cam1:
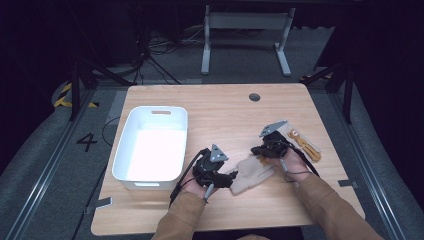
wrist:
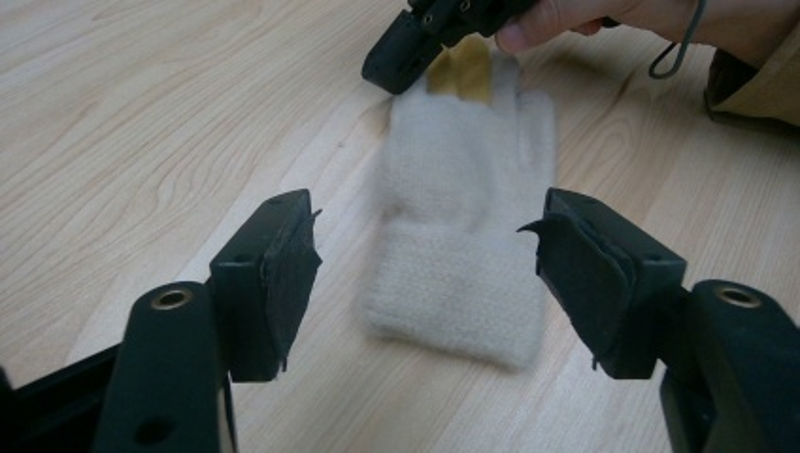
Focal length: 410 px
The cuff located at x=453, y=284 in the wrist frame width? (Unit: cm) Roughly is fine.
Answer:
5 centimeters
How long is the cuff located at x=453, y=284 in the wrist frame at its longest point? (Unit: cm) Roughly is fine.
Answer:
7 centimeters
